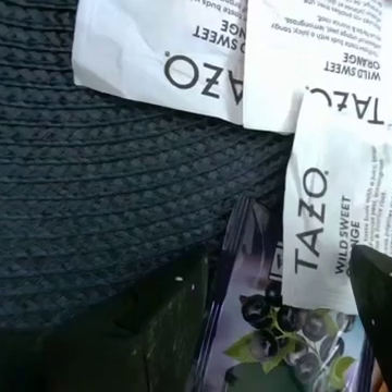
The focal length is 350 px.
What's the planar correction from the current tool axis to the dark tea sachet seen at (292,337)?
0 inches right, 1 inch down

